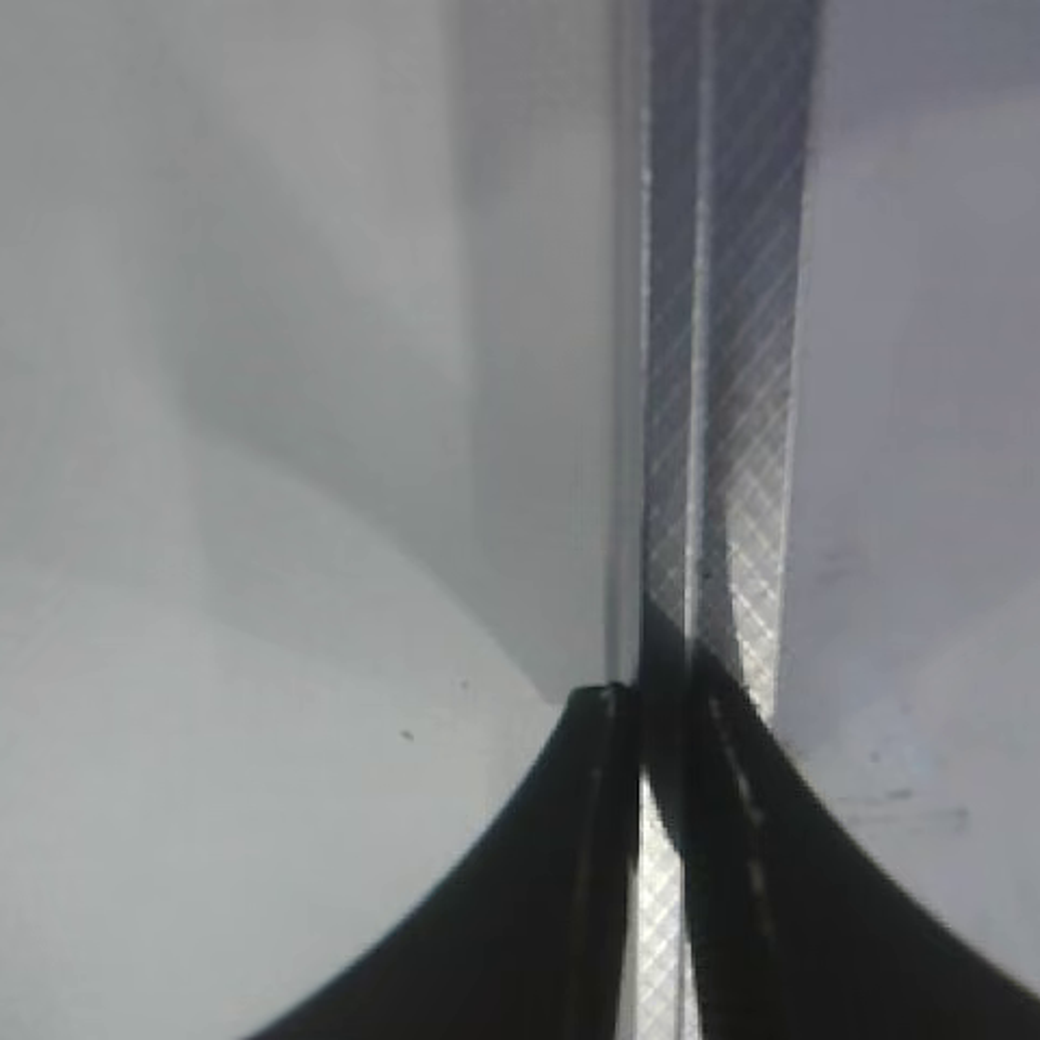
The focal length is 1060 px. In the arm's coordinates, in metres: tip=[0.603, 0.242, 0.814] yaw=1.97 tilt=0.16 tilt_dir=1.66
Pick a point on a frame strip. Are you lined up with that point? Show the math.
Frame strip: at (731, 326)
Going straight down, the gripper lands at: (651, 750)
Gap right in the image ≈ 0.009 m
Gap up in the image ≈ 0.052 m
Image right, in the arm's axes = (cos(yaw), sin(yaw)) = (cos(1.97), sin(1.97)) = (-0.389, 0.921)
Image up, in the arm's axes = (-sin(yaw), cos(yaw)) = (-0.921, -0.389)
Move = gap right × image right + gap up × image up = 0.009 × (-0.389, 0.921) + 0.052 × (-0.921, -0.389) = (-0.051, -0.012) m
Goal = tip + move = (0.603, 0.242) + (-0.051, -0.012) = (0.552, 0.230) m
Length of the move = √((-0.051)² + (-0.012)²) = 0.052 m
Lined up (within 0.02 m)? 0.052 ≥ 0.02, so no
